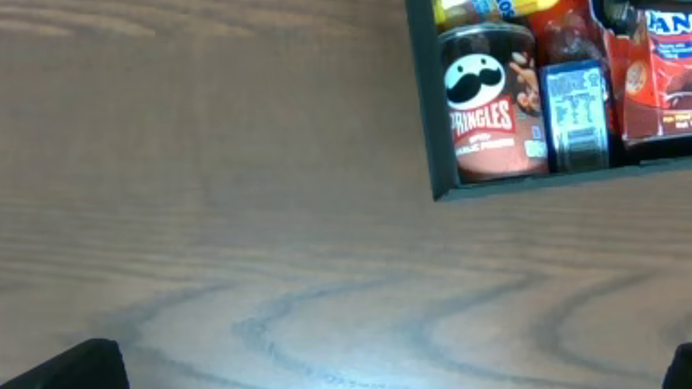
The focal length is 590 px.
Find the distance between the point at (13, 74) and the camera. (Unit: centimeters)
44.1

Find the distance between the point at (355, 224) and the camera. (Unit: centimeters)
42.3

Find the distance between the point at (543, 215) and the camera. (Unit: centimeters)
42.0

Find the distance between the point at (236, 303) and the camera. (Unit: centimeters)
42.1

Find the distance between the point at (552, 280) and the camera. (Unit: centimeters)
41.5

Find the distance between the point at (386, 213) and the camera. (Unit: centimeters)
42.3

